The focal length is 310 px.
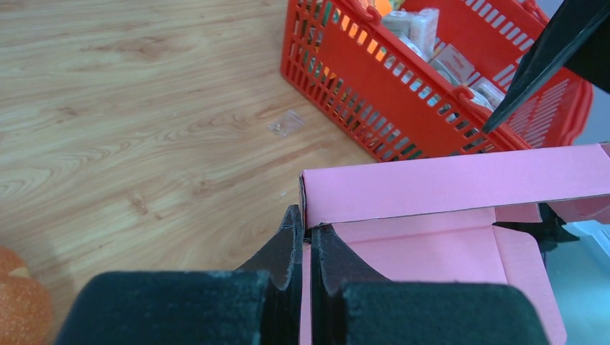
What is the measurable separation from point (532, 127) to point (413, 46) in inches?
9.53

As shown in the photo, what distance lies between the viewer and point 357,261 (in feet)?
0.277

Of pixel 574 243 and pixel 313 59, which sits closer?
pixel 313 59

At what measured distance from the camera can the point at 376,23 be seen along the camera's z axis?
1.224 feet

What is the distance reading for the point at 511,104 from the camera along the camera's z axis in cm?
18.4

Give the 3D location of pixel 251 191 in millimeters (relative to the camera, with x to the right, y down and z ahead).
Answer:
(-93, 25, 492)

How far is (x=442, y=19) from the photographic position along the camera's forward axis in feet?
1.968

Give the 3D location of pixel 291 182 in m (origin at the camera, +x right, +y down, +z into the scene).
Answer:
(-0.032, 0.011, 0.521)

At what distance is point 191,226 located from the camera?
0.443 metres

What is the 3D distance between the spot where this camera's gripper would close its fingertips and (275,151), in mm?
394

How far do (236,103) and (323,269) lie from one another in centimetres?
51.3

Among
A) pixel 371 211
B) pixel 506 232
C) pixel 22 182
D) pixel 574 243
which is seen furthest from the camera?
pixel 574 243

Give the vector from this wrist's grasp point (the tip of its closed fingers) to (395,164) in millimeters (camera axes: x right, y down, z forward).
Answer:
(35, -22, -27)

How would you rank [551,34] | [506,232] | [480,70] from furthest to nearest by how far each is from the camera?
[480,70] > [506,232] > [551,34]

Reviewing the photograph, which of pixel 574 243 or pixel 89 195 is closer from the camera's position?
pixel 89 195

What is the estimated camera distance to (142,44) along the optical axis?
53.9 centimetres

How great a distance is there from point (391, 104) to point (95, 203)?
43.6 centimetres

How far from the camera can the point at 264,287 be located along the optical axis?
0.033 metres

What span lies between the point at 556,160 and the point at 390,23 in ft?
1.777

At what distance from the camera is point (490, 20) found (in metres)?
0.557

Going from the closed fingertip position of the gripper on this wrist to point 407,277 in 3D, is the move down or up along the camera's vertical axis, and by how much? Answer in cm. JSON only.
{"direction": "down", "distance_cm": 4.4}

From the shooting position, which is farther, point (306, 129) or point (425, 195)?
point (306, 129)

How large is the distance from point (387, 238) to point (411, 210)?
0.082 metres

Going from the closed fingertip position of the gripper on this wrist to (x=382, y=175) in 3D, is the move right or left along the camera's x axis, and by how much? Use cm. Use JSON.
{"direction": "right", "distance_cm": 2.9}

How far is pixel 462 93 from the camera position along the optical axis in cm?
36.5

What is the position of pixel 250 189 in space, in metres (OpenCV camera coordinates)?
(-0.095, 0.022, 0.493)

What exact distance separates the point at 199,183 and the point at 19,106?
0.271m
